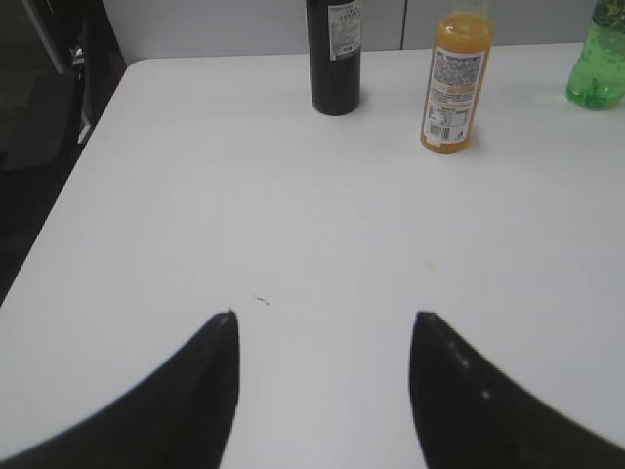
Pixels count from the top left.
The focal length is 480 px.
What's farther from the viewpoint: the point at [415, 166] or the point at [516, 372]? The point at [415, 166]
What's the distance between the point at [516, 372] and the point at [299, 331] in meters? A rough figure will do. 0.16 meters
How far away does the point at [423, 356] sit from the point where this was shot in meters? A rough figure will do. 0.11 meters
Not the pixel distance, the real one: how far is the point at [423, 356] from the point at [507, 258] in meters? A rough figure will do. 0.34 meters
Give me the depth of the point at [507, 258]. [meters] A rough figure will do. 0.42 meters
